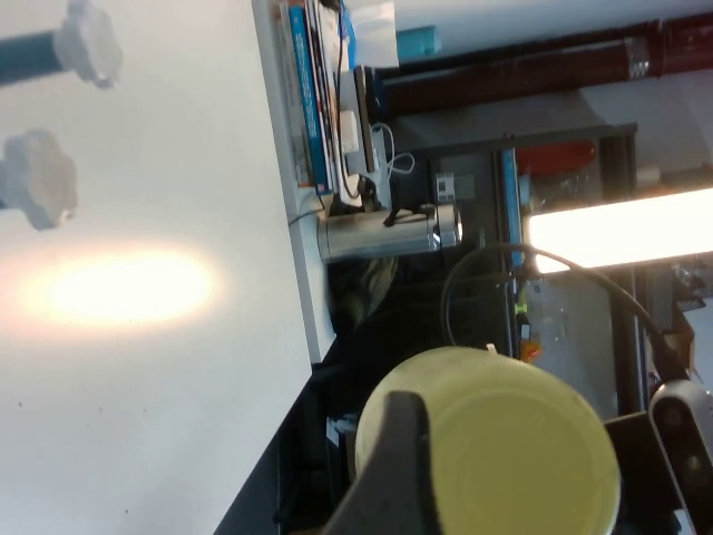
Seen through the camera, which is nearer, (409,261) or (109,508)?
(109,508)

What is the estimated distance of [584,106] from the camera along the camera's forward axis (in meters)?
2.775

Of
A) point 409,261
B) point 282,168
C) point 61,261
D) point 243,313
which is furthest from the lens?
point 409,261

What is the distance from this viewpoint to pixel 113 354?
48.7cm

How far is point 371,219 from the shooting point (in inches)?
44.22

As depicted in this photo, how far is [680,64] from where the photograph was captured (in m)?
2.604

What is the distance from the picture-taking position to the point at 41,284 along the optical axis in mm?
421

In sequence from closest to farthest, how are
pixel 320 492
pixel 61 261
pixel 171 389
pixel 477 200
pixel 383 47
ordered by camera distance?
pixel 61 261 < pixel 171 389 < pixel 383 47 < pixel 477 200 < pixel 320 492

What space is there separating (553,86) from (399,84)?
613mm

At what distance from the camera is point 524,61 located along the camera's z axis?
8.762 ft

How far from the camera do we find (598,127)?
2.592 metres

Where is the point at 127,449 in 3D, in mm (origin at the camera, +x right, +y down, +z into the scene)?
(-162, 125, 488)

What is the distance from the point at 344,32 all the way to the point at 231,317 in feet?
2.111

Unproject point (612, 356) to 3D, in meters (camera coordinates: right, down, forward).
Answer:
(1.089, 0.336, 2.848)

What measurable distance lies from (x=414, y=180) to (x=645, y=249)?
4.606 feet

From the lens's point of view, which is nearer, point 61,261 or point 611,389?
point 61,261

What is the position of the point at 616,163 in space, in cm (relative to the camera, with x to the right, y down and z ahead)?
(102.3, -43.9, 263.1)

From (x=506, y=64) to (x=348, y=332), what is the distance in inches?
74.97

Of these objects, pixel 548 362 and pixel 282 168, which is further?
pixel 548 362

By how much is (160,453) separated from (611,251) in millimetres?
1114

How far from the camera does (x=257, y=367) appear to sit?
77.3cm

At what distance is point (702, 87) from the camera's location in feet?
8.761

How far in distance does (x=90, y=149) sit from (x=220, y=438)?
29.7 cm
